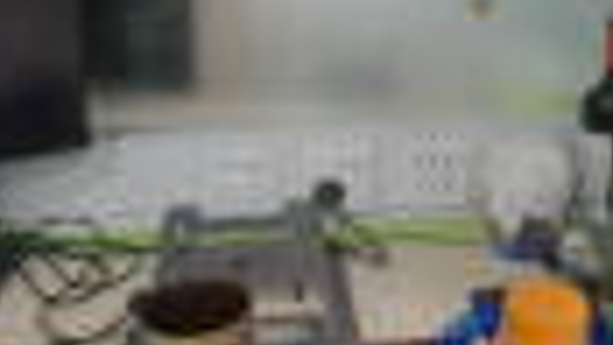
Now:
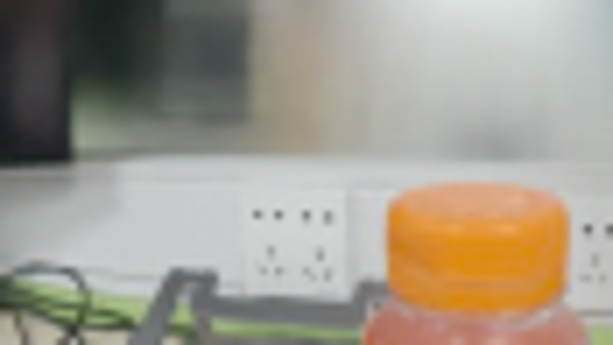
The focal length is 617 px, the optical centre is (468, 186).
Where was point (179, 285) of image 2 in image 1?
[176, 216]
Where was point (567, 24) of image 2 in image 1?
[404, 32]
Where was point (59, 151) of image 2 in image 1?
[80, 141]
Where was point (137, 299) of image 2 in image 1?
[136, 229]
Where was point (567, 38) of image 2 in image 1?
[405, 41]
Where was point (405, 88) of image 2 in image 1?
[303, 77]
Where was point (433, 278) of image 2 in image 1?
moved
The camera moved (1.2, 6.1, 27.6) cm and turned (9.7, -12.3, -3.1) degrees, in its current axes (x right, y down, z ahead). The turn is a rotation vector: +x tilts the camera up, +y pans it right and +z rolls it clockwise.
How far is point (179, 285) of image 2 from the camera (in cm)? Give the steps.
Same point in image 1: (176, 216)
Lens distortion: too large to triangulate
Depth ~ 38.6 cm
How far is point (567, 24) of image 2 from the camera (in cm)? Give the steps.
Same point in image 1: (404, 32)
Lens distortion: small
Corrected for the turn = (404, 32) rotated by (-9.7, 12.3, 3.1) degrees = (543, 140)
Disparity in y = 140 - 24 = 116 px
Pixels from centre = 140 - 186 = -46 px
Depth = (focal length * move down - pixels from centre * move ahead) / disparity = (617 * 6.1 - (-46) * 27.6) / 116 = (3763.7 - (-1269.6)) / 116 = 5033.3 / 116 = 43.4 cm
